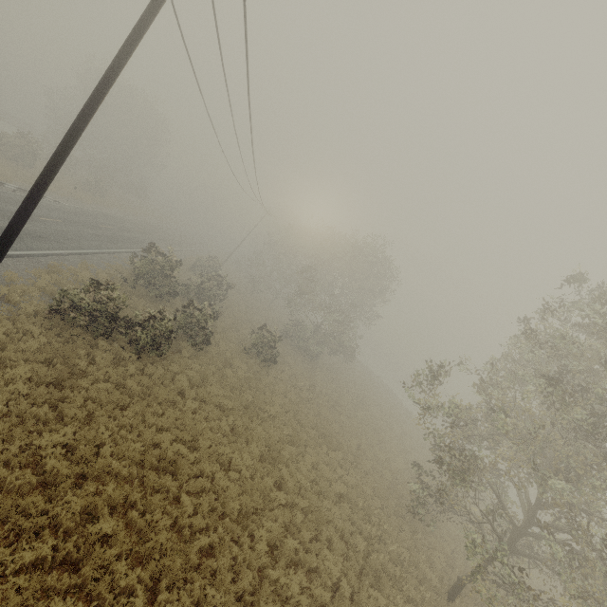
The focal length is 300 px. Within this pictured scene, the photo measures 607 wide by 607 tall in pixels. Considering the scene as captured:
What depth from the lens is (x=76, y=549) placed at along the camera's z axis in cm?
669

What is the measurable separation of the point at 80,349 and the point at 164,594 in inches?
349

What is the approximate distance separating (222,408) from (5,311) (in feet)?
30.9

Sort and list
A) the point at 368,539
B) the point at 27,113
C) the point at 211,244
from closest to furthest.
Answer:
1. the point at 368,539
2. the point at 211,244
3. the point at 27,113

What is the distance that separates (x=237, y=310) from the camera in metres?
32.0

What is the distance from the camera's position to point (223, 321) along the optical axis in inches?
1048

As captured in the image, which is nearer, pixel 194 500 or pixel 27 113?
pixel 194 500

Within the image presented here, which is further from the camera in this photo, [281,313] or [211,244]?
[211,244]

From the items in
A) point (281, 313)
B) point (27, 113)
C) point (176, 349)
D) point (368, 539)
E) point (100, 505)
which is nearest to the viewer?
point (100, 505)

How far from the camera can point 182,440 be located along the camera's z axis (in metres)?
11.0

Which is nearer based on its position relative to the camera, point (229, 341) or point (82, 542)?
point (82, 542)

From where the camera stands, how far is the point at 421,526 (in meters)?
16.3

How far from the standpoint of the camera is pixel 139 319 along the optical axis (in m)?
13.9

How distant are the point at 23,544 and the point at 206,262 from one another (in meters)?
30.8

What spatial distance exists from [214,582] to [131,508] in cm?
290

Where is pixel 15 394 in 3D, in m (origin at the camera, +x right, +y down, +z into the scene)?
(-8.31, 2.61, 8.76)

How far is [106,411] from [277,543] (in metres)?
7.01

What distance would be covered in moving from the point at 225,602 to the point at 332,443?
11.6 m

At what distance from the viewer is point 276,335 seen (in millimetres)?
23078

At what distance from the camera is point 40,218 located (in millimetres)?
20688

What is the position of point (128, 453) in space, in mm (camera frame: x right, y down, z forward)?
(-5257, 4516, 9117)
